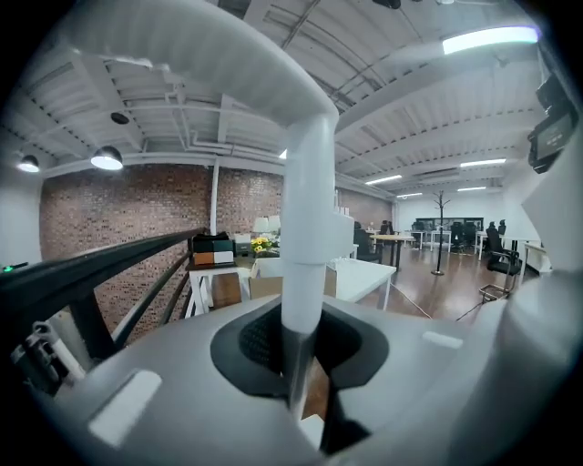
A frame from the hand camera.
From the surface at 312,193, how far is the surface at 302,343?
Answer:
~86 mm
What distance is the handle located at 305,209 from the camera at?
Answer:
I'd estimate 63 mm.
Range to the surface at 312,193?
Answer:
63 mm.
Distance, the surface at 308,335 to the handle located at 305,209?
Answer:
Roughly 72 mm.
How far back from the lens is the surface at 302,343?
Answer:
Approximately 69 mm.
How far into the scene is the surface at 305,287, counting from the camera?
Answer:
The camera is 67 mm from the surface at 305,287.
